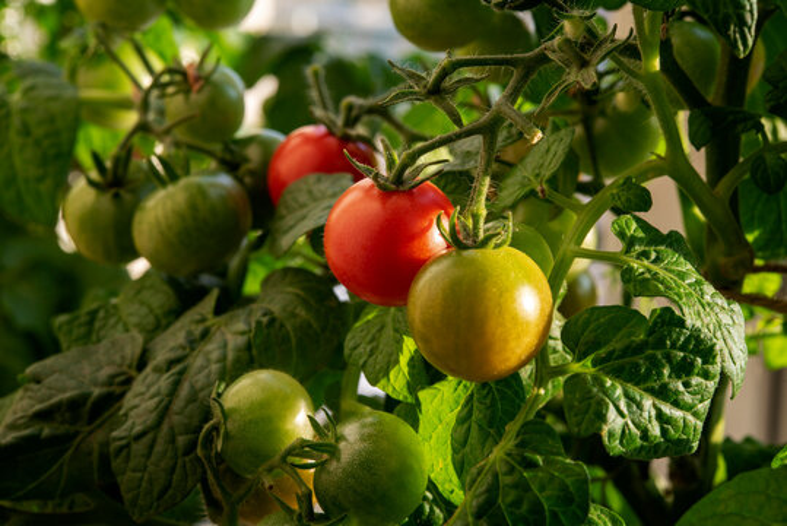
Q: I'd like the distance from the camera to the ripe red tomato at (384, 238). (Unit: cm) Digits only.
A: 36.4
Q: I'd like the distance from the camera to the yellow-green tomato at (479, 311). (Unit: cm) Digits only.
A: 33.7
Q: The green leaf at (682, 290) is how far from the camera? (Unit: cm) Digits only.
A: 36.5
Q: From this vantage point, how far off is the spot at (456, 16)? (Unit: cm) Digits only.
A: 45.3
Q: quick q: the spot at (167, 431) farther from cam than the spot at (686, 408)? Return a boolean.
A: true
